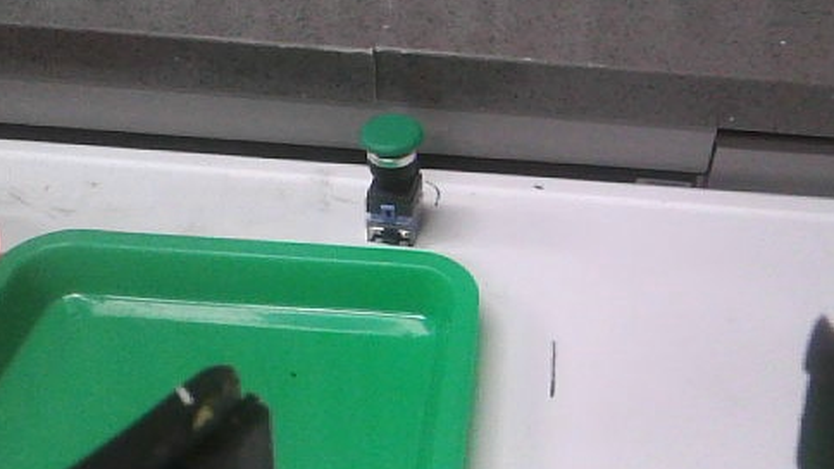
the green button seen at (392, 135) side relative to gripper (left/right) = Left.
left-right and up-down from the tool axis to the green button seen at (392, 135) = Left: 7.5 cm, down: 7.3 cm.
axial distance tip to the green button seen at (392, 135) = 37.5 cm.
